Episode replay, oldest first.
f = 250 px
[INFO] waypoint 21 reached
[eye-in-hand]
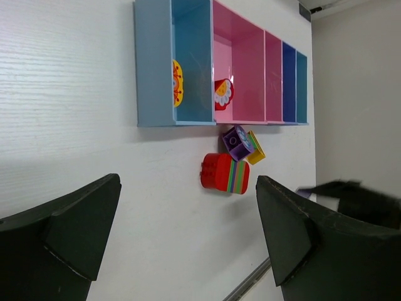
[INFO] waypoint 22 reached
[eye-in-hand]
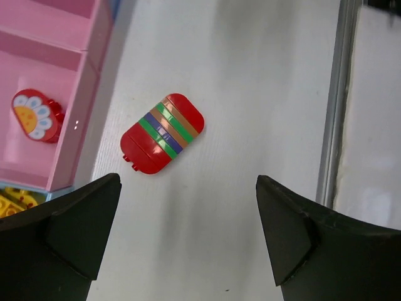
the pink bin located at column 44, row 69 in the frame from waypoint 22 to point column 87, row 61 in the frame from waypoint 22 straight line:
9 cm
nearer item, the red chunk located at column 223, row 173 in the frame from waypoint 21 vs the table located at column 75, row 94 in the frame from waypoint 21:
the table
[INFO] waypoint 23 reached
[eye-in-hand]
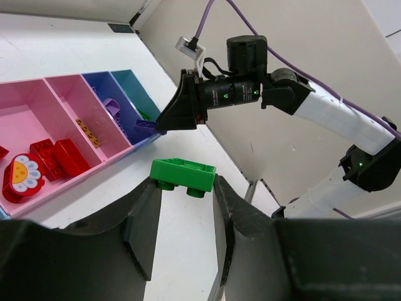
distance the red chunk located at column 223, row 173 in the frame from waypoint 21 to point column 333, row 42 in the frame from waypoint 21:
78 cm
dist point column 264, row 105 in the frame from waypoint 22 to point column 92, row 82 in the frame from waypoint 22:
24 cm
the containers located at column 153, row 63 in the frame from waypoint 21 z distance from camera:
30 cm
